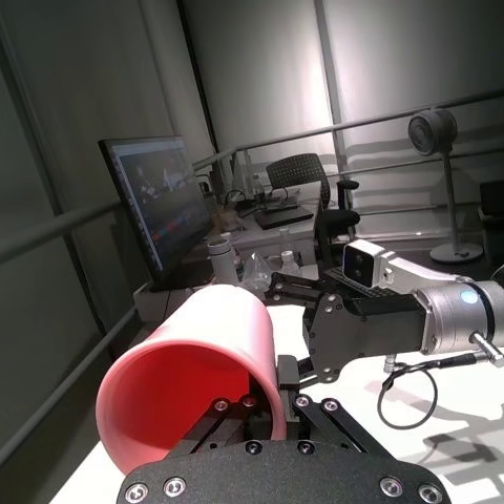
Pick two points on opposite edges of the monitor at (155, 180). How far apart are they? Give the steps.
Physical span ≈ 37.0 cm
Endpoints: (139, 138), (185, 254)
Span in pixels = √((185 − 139)² + (254 − 138)²) = 125 px
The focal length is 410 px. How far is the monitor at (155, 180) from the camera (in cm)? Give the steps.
Depth = focal length × physical span / span in pixels = 410 × 37.0 / 125 = 121.4 cm
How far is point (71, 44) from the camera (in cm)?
163.8
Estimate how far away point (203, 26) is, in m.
3.165
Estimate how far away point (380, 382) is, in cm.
52.3
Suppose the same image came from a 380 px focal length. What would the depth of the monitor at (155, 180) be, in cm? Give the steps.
Depth = focal length × physical span / span in pixels = 380 × 37.0 / 125 = 112.5 cm
